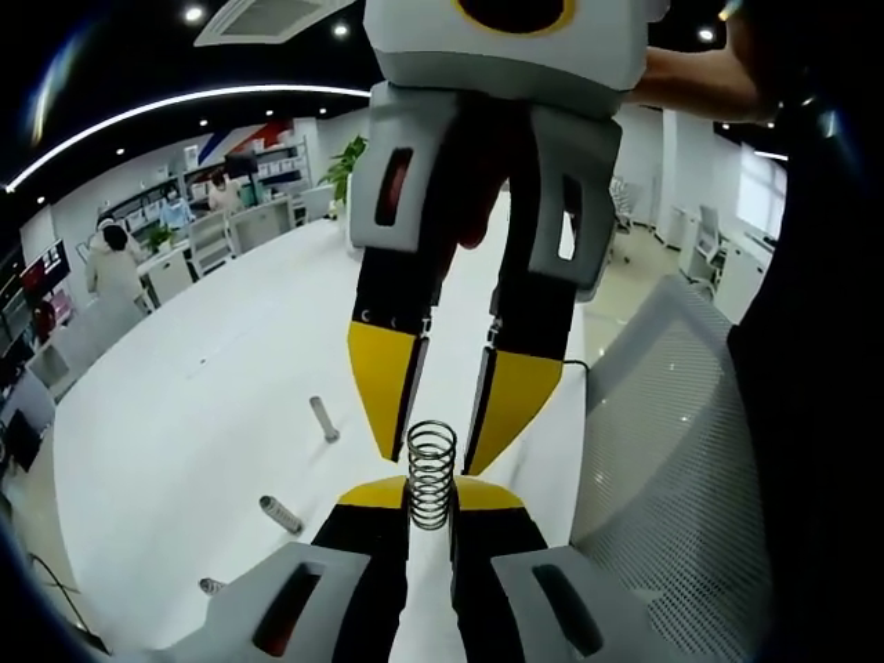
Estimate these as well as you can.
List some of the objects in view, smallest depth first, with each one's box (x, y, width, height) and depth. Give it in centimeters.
green potted plant: [319, 135, 48, 71], 71.3 cm
white office chair: [301, 185, 33, 36], 140.6 cm
white office chair: [188, 211, 47, 68], 212.8 cm
white office chair: [612, 181, 30, 83], 232.2 cm
black monitor: [225, 151, 33, 29], 285.4 cm

